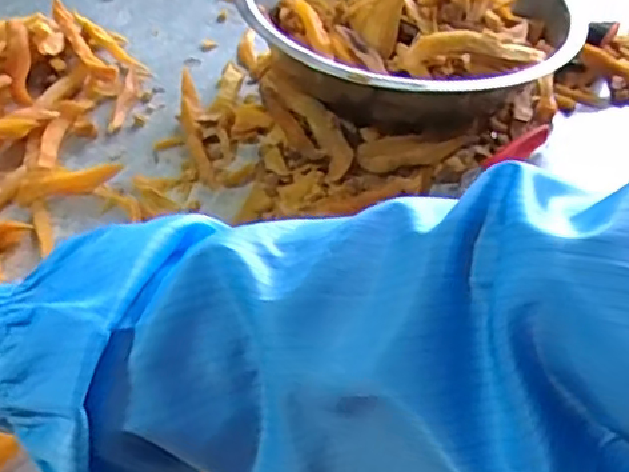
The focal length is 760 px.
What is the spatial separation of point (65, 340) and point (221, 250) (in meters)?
0.069

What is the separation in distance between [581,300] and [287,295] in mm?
113

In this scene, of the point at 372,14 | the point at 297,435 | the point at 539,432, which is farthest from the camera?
the point at 372,14

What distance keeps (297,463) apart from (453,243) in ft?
0.381

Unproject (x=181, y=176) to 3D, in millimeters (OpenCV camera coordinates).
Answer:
(-106, -48, 620)

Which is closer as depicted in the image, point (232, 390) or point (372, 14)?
point (232, 390)

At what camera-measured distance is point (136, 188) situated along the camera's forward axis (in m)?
0.604

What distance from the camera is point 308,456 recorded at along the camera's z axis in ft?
1.048

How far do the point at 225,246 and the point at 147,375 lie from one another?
0.060m

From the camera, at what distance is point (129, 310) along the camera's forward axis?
0.316 metres

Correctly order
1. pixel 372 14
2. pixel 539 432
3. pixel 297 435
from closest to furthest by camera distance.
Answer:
pixel 539 432 → pixel 297 435 → pixel 372 14

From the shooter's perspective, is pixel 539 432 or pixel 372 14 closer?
pixel 539 432

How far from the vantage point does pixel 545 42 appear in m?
0.647

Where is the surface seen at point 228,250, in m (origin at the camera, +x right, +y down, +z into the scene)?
(-0.035, 0.006, 0.313)

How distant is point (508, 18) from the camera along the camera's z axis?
2.167 feet

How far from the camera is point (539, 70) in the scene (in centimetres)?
58.4

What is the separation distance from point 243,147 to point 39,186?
163mm

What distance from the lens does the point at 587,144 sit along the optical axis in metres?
0.679

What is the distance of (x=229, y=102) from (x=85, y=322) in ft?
1.329

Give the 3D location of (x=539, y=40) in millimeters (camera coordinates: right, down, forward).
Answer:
(198, -172, 655)

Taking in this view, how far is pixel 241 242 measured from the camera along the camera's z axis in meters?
0.322

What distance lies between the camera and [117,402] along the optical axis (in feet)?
0.999
